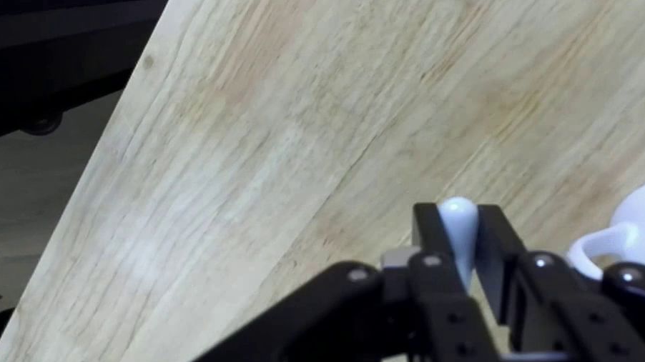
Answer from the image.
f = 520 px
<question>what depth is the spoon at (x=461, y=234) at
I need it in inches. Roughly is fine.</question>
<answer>6 inches</answer>
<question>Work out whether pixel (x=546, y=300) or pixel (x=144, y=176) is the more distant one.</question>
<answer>pixel (x=144, y=176)</answer>
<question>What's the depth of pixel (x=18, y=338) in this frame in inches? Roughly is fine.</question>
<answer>17 inches</answer>
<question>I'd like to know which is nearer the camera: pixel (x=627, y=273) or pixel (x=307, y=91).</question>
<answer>pixel (x=627, y=273)</answer>
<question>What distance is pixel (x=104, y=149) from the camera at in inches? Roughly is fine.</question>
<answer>14 inches</answer>
